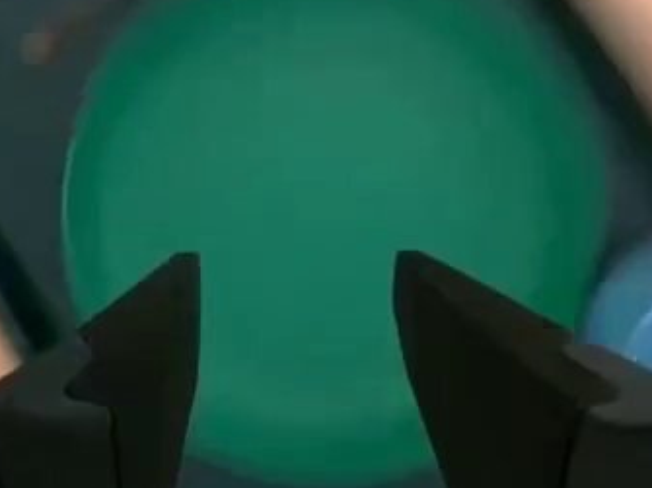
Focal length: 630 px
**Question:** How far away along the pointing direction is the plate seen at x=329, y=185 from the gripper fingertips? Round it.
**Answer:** About 21 cm.

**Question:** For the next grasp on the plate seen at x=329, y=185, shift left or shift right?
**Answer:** Easy: right.

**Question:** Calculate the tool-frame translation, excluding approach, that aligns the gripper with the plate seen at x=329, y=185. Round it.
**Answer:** It's 4 cm to the right and 7 cm down.

